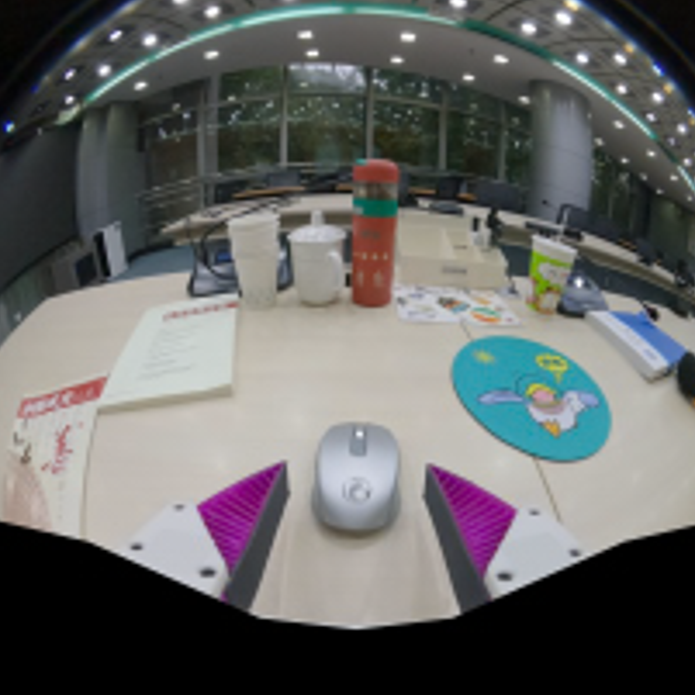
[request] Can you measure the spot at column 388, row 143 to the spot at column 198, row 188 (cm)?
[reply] 320.1 centimetres
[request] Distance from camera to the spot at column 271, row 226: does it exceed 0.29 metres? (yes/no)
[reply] Yes.
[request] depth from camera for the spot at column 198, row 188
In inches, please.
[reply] The camera is 157.1 inches from the spot at column 198, row 188.
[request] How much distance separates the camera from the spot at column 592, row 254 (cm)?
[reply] It's 145.8 centimetres away.
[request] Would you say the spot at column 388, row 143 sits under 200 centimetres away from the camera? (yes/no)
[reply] No.
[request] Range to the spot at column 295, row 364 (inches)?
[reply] It's 13.6 inches away.
